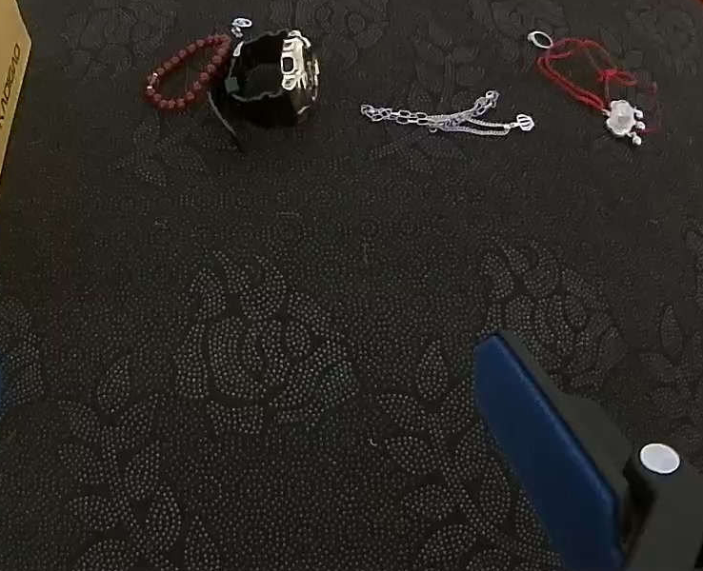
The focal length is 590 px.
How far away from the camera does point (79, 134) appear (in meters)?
0.34

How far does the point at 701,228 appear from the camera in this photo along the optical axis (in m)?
0.37

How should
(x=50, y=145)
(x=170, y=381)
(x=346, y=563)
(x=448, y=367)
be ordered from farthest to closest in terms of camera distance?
1. (x=50, y=145)
2. (x=448, y=367)
3. (x=170, y=381)
4. (x=346, y=563)

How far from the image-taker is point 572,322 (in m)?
0.33

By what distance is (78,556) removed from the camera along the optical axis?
245 millimetres

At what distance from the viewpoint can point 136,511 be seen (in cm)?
26.0

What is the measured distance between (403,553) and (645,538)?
225 millimetres

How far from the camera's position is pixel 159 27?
387mm

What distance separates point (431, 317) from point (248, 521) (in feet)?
0.47

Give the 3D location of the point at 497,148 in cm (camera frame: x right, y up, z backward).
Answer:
(10.0, 8.7, -37.7)

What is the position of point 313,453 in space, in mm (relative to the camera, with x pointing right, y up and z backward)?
(-16, -85, -286)

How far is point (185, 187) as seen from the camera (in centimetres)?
33.7

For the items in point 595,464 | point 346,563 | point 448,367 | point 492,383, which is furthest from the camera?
point 448,367

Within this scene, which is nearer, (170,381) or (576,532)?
(576,532)

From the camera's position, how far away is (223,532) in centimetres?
26.3

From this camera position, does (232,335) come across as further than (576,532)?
Yes

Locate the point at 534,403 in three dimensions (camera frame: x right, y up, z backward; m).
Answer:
(0.033, -0.022, -0.099)

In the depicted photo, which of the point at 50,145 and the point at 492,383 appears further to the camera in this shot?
the point at 50,145

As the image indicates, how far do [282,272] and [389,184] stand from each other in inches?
3.47

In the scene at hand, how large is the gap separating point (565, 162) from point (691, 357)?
158 mm

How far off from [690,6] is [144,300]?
58.5cm

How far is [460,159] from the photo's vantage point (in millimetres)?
369

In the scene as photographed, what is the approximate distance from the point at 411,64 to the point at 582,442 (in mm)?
362
